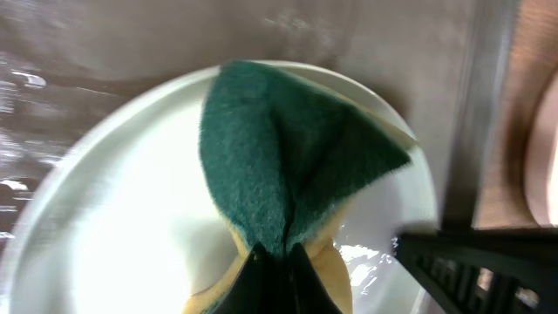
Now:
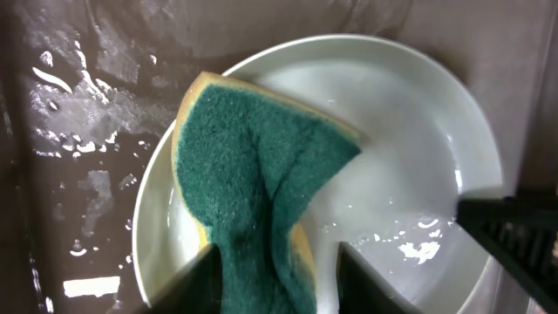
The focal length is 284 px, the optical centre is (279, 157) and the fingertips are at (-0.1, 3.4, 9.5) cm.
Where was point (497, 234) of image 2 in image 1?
[430, 268]
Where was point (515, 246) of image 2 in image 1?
[446, 281]
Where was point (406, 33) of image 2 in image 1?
[346, 64]
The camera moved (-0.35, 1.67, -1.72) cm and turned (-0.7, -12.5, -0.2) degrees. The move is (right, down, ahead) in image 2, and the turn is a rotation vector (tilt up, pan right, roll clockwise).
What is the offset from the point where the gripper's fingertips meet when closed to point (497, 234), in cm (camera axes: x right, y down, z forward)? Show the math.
In image 1: (430, 268)
Lens distortion: small
With the camera's turn undone = (430, 268) rotated by (0.7, 12.5, 0.2) degrees = (520, 282)
Parallax in y = 282 - 234 = 48 px
Pixels from centre = 282 - 157 = 125 px
Depth = (focal length × move down - pixels from centre × move ahead) / parallax = (284 × 1.67 - 125 × (-1.72)) / 48 = (474.28 - (-215)) / 48 = 689.28 / 48 = 14.4 cm
Right of the camera = (x - centre x) × depth / focal length = (497 - 279) × 14.4 / 284 = 11.1 cm
Down from the camera = (y - centre y) × depth / focal length = (234 - 157) × 14.4 / 284 = 3.9 cm
From the fingertips = (right, down, depth) - fingertips = (11.1, 3.9, 14.4) - (-0.1, 3.4, 9.5) = (11.2, 0.5, 4.9) cm
Between the fingers? no
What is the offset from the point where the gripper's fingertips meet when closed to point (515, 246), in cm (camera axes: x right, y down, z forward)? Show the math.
In image 1: (446, 281)
Lens distortion: small
With the camera's turn undone = (446, 281) rotated by (0.7, 12.5, 0.2) degrees = (541, 299)
Parallax in y = 299 - 246 = 53 px
Pixels from centre = 299 - 157 = 142 px
Depth = (focal length × move down - pixels from centre × move ahead) / parallax = (284 × 1.67 - 142 × (-1.72)) / 53 = (474.28 - (-244.24)) / 53 = 718.52 / 53 = 13.6 cm
Right of the camera ≈ 11.5 cm
Down from the camera ≈ 4.3 cm
From the fingertips = (right, down, depth) - fingertips = (11.5, 4.3, 13.6) - (-0.1, 3.4, 9.5) = (11.6, 0.9, 4.1) cm
Between the fingers? no
